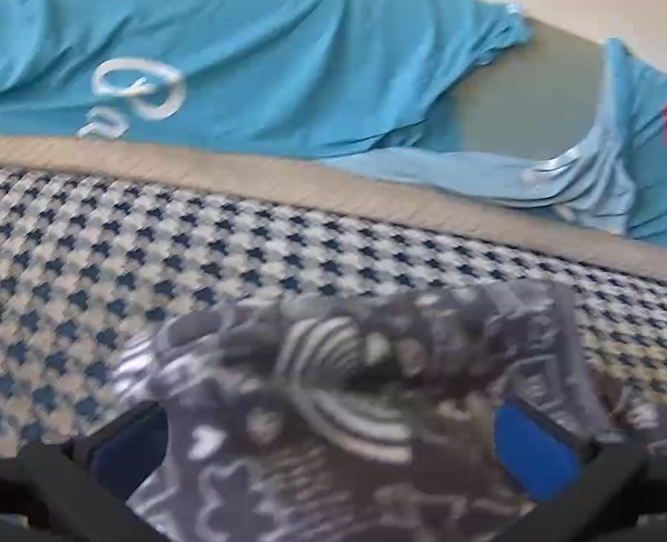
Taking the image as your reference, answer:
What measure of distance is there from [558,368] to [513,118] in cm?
23.8

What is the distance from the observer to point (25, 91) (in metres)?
0.37

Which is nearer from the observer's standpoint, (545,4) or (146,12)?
(146,12)

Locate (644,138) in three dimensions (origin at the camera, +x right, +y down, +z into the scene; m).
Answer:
(0.284, -0.122, 0.428)

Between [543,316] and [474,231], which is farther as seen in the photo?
[474,231]

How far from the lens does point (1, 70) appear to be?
1.175 feet

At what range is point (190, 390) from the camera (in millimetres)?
189

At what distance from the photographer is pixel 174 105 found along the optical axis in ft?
1.30

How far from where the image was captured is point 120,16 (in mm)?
358

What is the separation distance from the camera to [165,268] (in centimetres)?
33.0

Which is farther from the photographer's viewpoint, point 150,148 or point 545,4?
point 545,4

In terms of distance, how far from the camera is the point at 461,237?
42.0cm

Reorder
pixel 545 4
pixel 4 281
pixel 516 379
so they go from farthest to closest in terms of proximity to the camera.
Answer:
pixel 545 4 > pixel 4 281 > pixel 516 379

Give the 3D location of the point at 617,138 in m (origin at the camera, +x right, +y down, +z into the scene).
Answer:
(0.247, -0.116, 0.415)

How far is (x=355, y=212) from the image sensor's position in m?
0.41

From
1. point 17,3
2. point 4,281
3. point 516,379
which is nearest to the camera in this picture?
point 516,379

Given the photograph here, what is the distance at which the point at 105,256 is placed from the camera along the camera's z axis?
0.33m

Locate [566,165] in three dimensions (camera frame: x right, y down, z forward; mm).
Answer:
(199, -90, 427)

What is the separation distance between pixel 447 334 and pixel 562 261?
0.748 ft

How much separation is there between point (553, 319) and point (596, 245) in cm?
22.1

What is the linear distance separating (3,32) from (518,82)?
1.394ft

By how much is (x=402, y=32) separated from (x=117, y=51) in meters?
0.22

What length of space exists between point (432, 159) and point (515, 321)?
19.0cm
